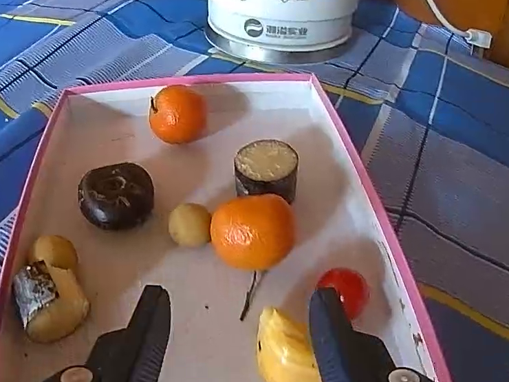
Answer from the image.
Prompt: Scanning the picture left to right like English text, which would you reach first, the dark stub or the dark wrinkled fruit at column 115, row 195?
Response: the dark wrinkled fruit

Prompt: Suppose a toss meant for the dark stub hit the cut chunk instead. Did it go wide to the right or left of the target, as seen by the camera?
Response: left

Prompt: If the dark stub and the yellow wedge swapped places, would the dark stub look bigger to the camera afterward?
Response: yes

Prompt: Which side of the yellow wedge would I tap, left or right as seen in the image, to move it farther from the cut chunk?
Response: left

